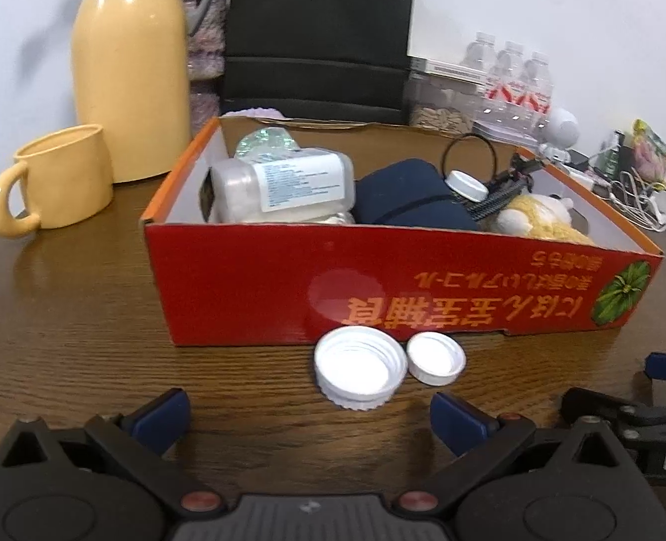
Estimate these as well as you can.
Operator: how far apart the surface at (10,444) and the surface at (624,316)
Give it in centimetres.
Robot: 34.0 centimetres
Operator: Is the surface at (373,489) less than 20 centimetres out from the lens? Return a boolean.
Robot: true
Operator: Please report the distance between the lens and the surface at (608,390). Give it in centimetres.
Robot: 17.2 centimetres
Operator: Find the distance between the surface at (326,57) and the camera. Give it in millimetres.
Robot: 449 millimetres
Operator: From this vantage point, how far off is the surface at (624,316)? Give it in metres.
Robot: 0.214 metres
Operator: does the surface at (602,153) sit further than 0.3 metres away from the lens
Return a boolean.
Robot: true
